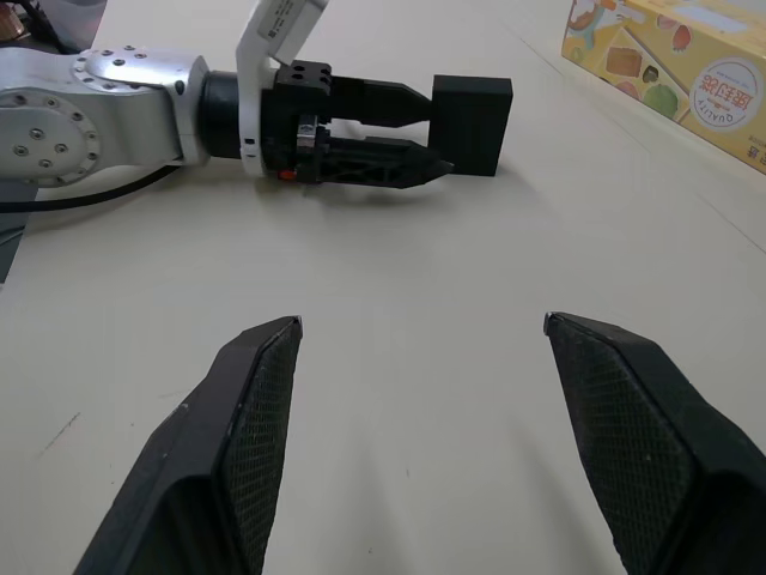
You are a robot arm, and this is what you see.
From the image, the width of the small black box at (472, 107) is estimated at 43 millimetres.
